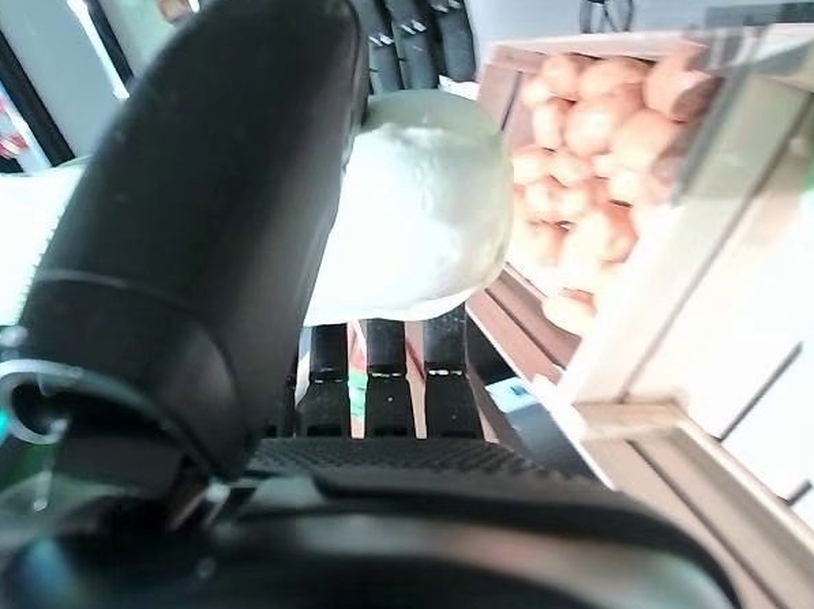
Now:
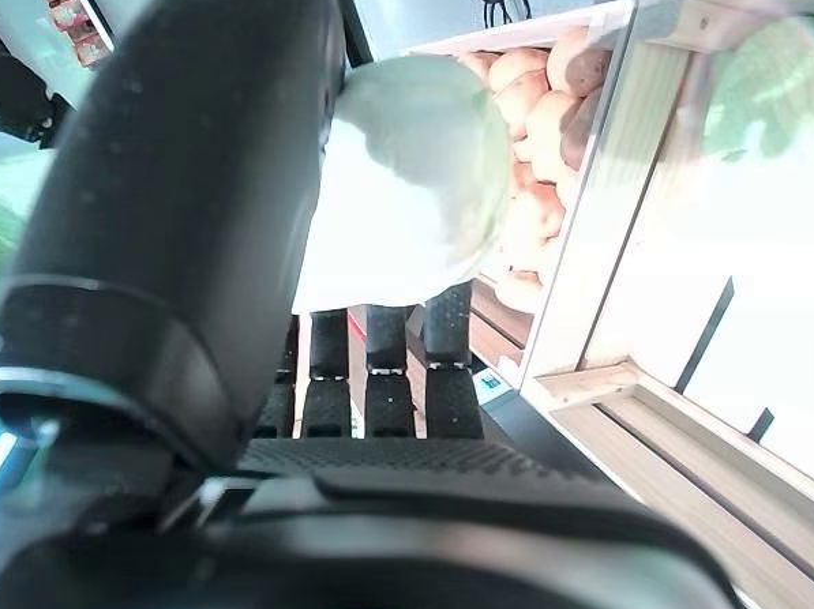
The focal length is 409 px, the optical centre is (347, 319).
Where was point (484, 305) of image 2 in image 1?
[529, 318]
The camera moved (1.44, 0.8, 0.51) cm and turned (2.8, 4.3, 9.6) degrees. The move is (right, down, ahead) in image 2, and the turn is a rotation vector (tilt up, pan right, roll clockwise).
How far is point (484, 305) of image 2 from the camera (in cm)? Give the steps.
In image 1: (529, 318)
Lens distortion: small
Without the rotation = (529, 318) rotated by (-2.8, -4.3, -9.6) degrees = (492, 311)
Disparity in x = 492 - 484 = 8 px, too small to triangulate
Depth by eye ~ 69.6 cm
